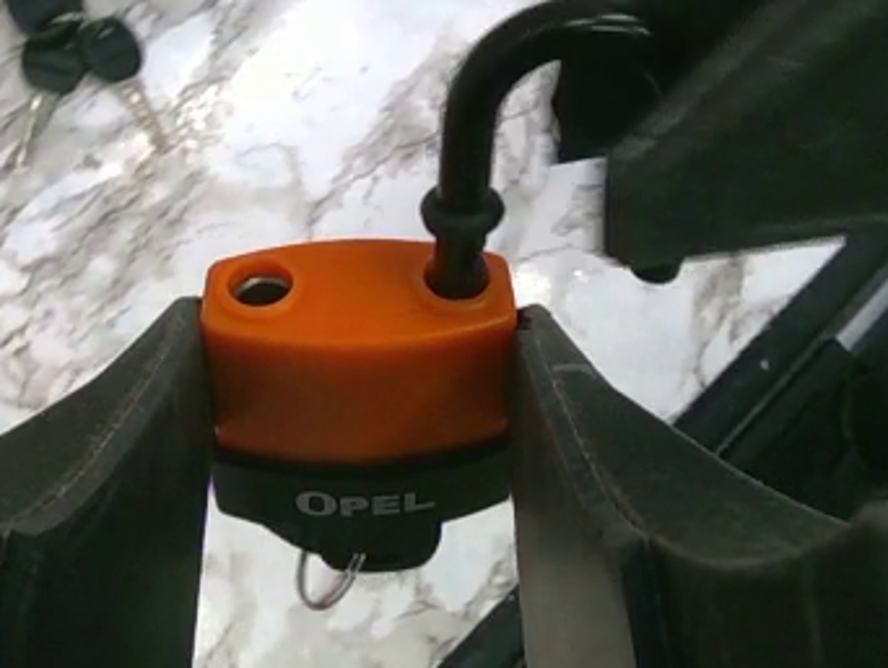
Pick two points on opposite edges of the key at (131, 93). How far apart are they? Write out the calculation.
Actual size ≈ 6.5 cm
Opposite edges: (94, 18), (161, 153)
Apparent size = √((161 - 94)² + (153 - 18)²) = 151 px
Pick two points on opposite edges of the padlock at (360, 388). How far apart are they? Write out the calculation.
Actual size ≈ 4.8 cm
Opposite edges: (360, 240), (360, 567)
Apparent size = 567 - 240 = 327 px
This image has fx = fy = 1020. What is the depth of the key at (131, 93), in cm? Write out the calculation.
Distance from the camera = focal length × actual size / apparent size = 1020 × 6.5 / 151 = 43.9 cm
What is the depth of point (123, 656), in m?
0.093
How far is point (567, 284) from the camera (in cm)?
51.1
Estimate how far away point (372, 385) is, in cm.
13.2
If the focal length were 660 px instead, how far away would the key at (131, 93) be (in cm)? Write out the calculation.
Distance from the camera = focal length × actual size / apparent size = 660 × 6.5 / 151 = 28.4 cm
